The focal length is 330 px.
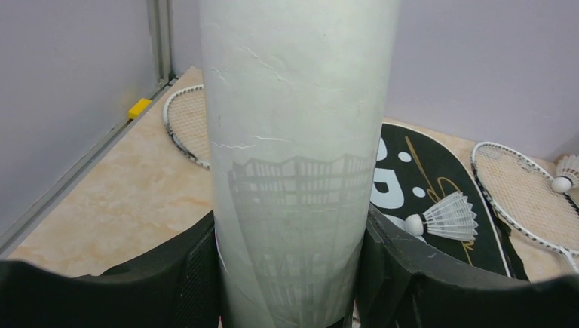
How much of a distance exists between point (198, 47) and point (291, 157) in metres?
0.617

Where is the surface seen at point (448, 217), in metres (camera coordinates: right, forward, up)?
(0.197, 0.400, -0.067)

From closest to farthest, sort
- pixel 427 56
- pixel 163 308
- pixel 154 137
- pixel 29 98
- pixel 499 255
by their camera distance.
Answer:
pixel 163 308 → pixel 29 98 → pixel 499 255 → pixel 154 137 → pixel 427 56

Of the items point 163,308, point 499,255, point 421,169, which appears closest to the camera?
point 163,308

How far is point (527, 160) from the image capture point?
61.8 cm

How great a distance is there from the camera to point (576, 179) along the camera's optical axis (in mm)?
554

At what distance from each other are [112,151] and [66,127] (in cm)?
7.4

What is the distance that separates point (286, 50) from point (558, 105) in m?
0.704

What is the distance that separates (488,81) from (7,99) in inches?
27.52

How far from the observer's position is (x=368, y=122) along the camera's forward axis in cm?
8.8

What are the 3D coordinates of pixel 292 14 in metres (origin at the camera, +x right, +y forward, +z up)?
(0.001, 0.073, 0.033)

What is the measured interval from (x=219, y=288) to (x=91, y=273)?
0.917ft

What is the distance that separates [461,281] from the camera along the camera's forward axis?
0.207 ft

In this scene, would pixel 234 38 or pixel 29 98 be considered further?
pixel 29 98

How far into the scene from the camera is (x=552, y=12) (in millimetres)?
490

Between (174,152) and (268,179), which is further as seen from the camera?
(174,152)

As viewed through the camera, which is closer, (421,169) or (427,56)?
(421,169)

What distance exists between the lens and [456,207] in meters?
0.399

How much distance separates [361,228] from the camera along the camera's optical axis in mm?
101

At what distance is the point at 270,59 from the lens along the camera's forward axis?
7.7 cm

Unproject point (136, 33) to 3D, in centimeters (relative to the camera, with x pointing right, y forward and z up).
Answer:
(-25.8, 55.2, 22.0)

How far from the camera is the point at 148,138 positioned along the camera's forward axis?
18.84 inches

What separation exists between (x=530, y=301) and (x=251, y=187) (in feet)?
0.210
